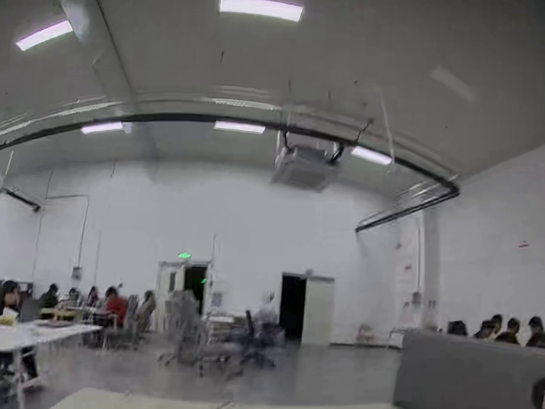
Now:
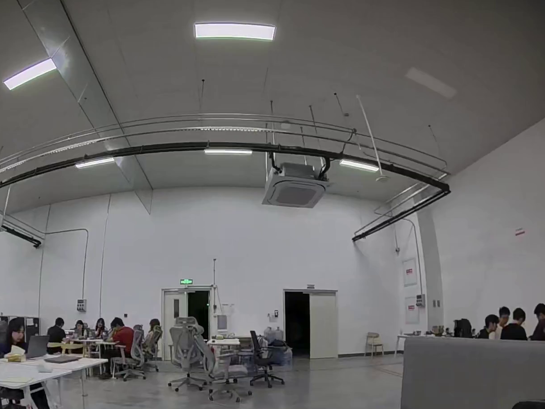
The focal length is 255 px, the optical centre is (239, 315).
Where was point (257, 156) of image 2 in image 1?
[269, 134]
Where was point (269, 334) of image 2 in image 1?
[263, 316]
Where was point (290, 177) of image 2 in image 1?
[301, 159]
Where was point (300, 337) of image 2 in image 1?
[293, 323]
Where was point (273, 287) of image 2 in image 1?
[272, 269]
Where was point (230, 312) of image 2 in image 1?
[226, 290]
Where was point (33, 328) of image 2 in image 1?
[27, 294]
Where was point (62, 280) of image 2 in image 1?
[59, 245]
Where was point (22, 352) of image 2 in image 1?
[14, 315]
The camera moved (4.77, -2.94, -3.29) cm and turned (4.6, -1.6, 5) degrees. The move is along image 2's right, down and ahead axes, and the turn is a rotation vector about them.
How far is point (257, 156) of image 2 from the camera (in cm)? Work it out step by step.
In image 1: (269, 134)
Lens distortion: too large to triangulate
Depth by eye ≈ 573.7 cm
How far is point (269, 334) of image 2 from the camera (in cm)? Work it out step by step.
In image 1: (263, 316)
Lens distortion: small
With the camera's turn undone = (263, 316) rotated by (-4.6, 1.6, -5) degrees = (271, 334)
Disparity in x = 271 - 269 = 2 px, too small to triangulate
Depth by eye ≈ 693.6 cm
